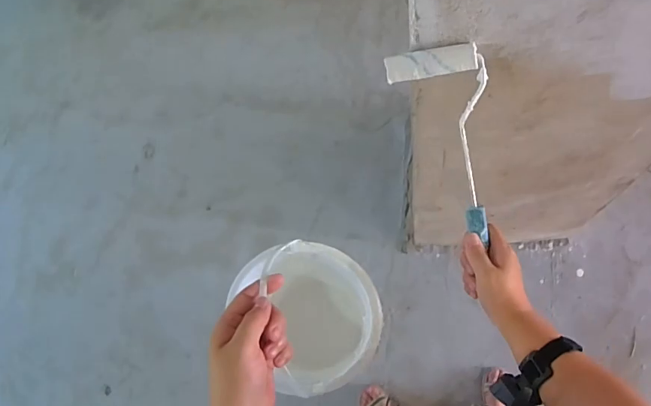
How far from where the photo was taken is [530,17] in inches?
16.29

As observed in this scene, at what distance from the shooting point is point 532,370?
1.390ft

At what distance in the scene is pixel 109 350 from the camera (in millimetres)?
1541

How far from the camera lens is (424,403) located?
1.275m

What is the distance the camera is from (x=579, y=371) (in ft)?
1.221

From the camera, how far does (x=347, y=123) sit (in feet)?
5.380

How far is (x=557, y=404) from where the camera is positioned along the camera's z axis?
1.263ft

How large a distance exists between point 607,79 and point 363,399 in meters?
1.142

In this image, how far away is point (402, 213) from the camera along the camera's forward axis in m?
1.471

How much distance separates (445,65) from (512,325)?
0.958 feet

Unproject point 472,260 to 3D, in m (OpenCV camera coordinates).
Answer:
(0.161, 0.066, 0.495)

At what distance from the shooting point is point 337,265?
0.549m

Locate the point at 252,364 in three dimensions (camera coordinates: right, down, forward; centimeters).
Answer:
(-6.5, 13.6, 37.1)

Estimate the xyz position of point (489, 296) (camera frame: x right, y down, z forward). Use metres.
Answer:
(0.174, 0.106, 0.477)

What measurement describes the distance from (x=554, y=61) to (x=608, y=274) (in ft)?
3.667
